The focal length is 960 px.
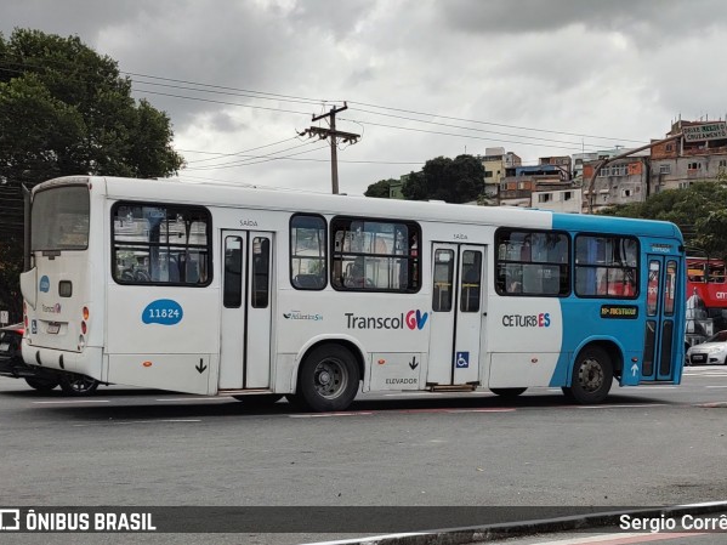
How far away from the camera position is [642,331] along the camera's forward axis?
1753 cm

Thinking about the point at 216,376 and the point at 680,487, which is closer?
the point at 680,487

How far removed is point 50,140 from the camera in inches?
1562

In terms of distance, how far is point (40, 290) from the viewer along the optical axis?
45.1 feet

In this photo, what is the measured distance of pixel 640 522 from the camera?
25.0 ft

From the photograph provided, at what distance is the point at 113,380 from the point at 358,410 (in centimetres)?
422

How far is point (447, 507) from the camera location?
25.6 ft

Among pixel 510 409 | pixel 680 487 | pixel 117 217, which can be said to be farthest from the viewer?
pixel 510 409

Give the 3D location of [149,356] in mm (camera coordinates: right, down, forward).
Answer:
(-2855, 1120, 12874)

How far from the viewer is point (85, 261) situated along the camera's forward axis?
12676mm

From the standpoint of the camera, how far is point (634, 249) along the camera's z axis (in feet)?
57.2

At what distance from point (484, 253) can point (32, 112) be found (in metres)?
28.4

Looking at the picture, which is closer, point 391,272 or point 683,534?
point 683,534

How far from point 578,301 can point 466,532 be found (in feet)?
33.8

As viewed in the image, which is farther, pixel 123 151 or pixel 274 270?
pixel 123 151

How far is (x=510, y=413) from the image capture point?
15.5m

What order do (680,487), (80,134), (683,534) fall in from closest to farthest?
(683,534), (680,487), (80,134)

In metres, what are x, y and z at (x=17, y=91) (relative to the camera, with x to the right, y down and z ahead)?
(-13.92, -7.28, 38.74)

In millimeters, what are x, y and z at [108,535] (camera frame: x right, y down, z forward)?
(-1786, 1846, 6748)

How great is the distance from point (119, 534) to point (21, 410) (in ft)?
25.8

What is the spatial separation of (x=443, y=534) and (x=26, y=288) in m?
9.34

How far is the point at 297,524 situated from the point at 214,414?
293 inches

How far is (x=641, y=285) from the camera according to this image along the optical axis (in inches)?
690
